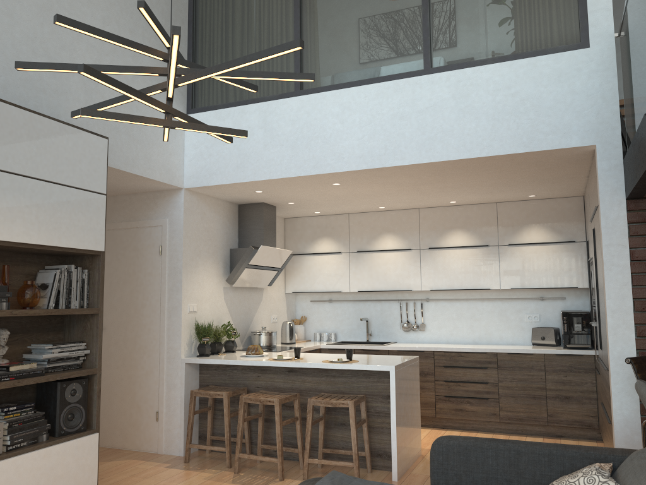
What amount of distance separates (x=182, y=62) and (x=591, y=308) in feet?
15.4

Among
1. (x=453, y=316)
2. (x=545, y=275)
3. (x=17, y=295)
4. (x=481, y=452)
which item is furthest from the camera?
(x=453, y=316)

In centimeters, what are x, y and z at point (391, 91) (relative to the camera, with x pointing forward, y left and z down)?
(449, -55, -121)

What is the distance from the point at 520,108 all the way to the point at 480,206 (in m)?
2.18

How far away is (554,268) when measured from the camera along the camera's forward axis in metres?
5.82

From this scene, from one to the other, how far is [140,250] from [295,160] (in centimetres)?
178

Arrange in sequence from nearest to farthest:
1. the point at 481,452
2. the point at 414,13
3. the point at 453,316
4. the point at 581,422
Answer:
1. the point at 481,452
2. the point at 414,13
3. the point at 581,422
4. the point at 453,316

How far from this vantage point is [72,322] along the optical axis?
3.82m

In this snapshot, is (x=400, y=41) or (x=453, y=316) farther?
(x=453, y=316)

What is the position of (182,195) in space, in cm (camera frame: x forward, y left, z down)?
(519, 131, -44)

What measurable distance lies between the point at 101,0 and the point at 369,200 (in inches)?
121

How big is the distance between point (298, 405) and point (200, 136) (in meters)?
2.57

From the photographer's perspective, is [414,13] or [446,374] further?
[446,374]

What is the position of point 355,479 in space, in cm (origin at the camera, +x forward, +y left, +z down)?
(284, -16, 120)

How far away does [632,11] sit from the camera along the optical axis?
11.0 ft

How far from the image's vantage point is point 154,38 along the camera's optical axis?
491 cm

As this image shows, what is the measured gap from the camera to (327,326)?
7085 millimetres

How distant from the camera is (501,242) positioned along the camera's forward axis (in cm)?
605

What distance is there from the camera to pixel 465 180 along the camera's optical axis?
16.3ft

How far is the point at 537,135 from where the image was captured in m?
4.02

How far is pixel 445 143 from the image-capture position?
168 inches

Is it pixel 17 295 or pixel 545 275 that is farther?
pixel 545 275

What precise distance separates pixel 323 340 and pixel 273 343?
110cm
